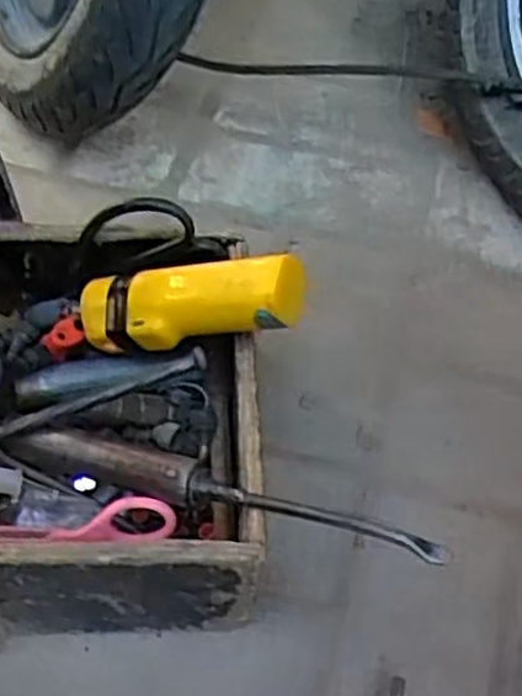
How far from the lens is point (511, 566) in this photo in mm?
510

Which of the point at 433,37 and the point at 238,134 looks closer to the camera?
the point at 238,134

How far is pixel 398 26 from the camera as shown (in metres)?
0.83

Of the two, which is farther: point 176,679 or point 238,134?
point 238,134

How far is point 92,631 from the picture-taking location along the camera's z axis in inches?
18.31

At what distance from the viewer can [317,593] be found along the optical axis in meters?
0.49

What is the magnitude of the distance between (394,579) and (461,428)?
129mm

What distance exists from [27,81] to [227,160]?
172mm

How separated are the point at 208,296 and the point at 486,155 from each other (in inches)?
12.20

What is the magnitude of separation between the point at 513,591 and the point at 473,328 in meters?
0.20

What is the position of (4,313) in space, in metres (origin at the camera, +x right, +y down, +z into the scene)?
(-0.172, -0.023, 0.562)

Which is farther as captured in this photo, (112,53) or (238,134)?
(238,134)

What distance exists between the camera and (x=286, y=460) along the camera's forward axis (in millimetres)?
547

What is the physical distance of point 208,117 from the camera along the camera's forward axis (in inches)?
29.33

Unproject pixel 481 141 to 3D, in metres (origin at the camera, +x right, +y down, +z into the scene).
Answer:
(0.173, -0.162, 0.689)

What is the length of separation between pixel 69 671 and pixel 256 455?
163 millimetres

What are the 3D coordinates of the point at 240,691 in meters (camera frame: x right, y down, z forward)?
(-0.011, 0.191, 0.460)

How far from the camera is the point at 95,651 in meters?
0.46

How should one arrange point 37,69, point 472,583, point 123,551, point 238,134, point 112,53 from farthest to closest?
point 238,134
point 37,69
point 112,53
point 472,583
point 123,551

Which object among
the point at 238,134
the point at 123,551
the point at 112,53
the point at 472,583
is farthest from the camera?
the point at 238,134

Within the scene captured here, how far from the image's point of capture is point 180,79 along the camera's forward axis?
2.535ft

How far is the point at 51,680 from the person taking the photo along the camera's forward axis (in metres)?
0.45

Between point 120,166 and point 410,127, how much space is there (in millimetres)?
250
